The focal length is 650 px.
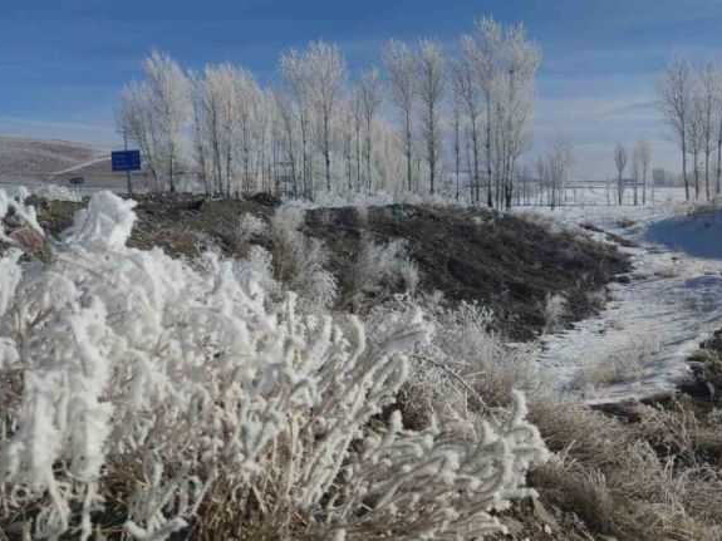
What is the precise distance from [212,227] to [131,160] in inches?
516

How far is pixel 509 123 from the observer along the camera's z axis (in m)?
37.0

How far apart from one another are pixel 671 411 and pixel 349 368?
12.2ft

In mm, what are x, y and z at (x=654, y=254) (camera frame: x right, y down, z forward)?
(8806, -491, 19840)

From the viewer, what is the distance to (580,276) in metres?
14.2

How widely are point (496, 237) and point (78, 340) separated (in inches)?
617

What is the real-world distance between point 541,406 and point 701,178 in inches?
3204

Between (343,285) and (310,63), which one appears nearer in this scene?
(343,285)

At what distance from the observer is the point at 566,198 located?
3119 inches

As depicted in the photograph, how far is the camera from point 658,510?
2.59 metres

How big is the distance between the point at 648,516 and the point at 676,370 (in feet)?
12.8

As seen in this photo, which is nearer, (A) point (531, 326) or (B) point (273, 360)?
(B) point (273, 360)

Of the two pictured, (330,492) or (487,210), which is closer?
(330,492)

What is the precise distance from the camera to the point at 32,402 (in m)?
0.93

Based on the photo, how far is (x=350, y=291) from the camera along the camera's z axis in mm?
9526

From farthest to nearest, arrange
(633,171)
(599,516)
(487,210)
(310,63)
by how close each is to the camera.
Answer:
(633,171) → (310,63) → (487,210) → (599,516)

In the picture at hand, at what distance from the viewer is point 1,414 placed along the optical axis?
1.17 meters

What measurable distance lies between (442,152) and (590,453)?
139ft

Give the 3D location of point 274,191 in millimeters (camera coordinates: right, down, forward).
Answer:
(-6540, -5964, 48612)

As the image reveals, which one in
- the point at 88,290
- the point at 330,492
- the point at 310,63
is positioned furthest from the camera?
the point at 310,63

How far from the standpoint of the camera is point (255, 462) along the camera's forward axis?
1324 mm

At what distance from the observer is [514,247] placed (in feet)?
52.0

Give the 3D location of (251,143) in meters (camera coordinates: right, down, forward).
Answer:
(-7.57, -8.78, 44.60)
